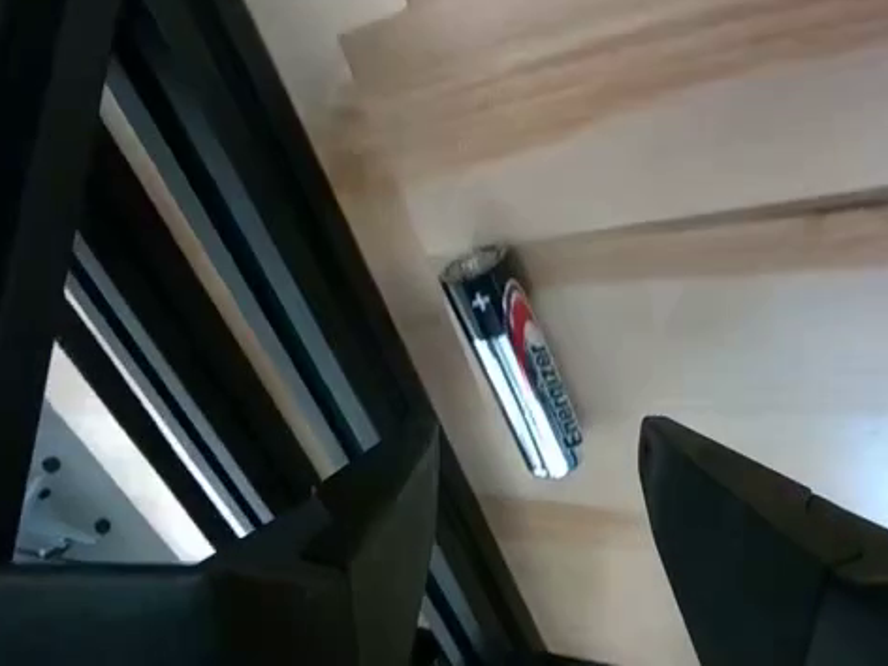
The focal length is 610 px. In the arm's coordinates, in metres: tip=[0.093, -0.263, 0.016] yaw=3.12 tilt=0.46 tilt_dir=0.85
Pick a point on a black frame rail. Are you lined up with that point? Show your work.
Black frame rail: at (211, 347)
Where the gripper would land: (553, 380)
Error right in the image ≈ -0.082 m
Error up in the image ≈ -0.010 m (as if seen from straight overhead; perspective puts the point's pixel above the landing spot)
Image right, in the arm's axes = (cos(yaw), sin(yaw)) = (cos(3.12), sin(3.12)) = (-1.000, 0.022)
Image up, in the arm's axes = (-sin(yaw), cos(yaw)) = (-0.022, -1.000)
Move = error right * image right + error up * image up = -0.082 * (-1.000, 0.022) + (-0.010) * (-0.022, -1.000) = (0.082, 0.008) m
Target = tip + move = (0.093, -0.263) + (0.082, 0.008) = (0.175, -0.255) m
Length of the move = sqrt(0.082^2 + 0.008^2) = 0.082 m
Lined up (within 0.02 m)? 0.082 >= 0.02, so no
